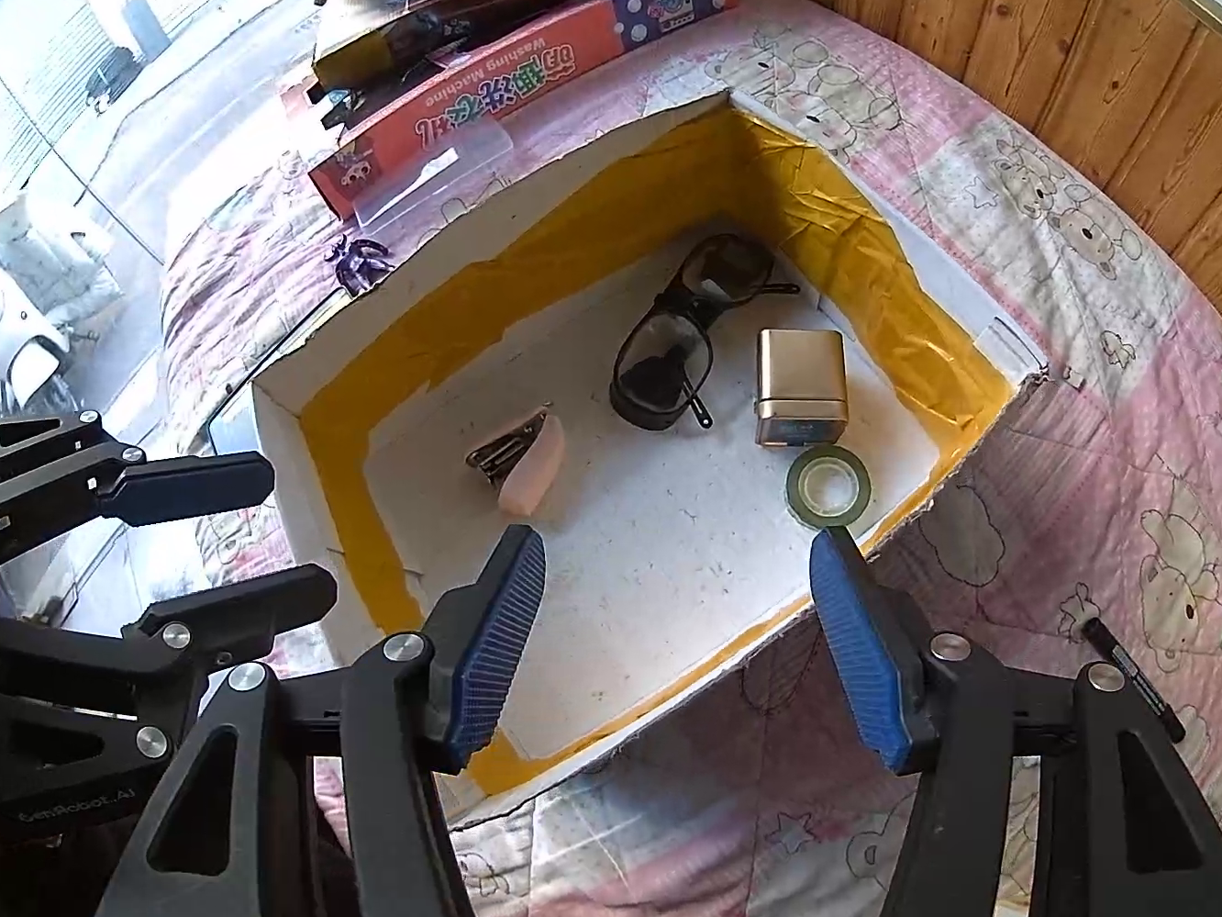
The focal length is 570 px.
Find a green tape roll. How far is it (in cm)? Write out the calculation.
Pixel: (826, 490)
Opposite edges: (785, 487), (871, 487)
Size in pixels = 871 - 785 = 86 px
True size ~ 4.8 cm
Depth = focal length * true size / size in pixels = 570 * 4.8 / 86 = 31.8 cm
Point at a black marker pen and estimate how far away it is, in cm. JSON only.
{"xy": [1096, 631], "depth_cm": 24.7}
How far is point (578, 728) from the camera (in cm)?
25.9
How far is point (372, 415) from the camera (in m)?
0.302
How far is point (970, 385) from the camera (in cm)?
25.4
